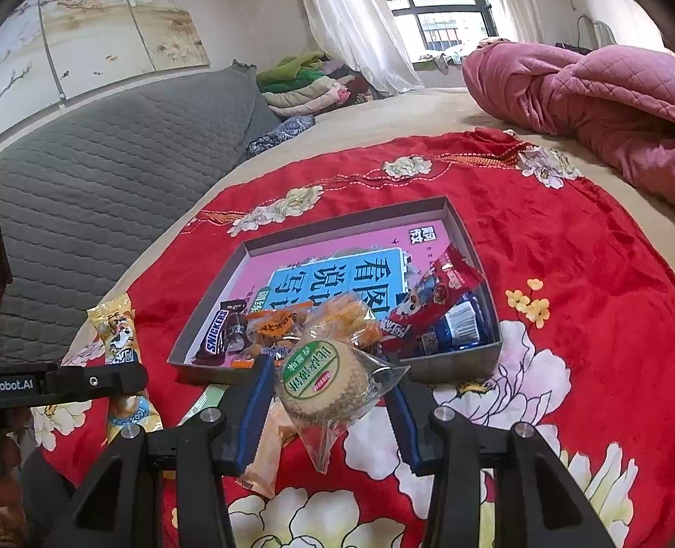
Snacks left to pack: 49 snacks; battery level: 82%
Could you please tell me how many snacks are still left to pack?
There are 49 snacks left to pack.

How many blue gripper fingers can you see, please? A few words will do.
Two blue fingers

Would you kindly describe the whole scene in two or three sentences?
A gripper is holding a clear-wrapped round biscuit with a green label over a bed covered with a red floral cloth. Behind it, a shallow grey box with a purple inside holds several wrapped snacks, including a Snickers. A grey padded headboard, a pile of folded fabrics, a pink quilt and a bright window are in the background.

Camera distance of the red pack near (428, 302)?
16.6cm

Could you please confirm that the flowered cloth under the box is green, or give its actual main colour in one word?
Red

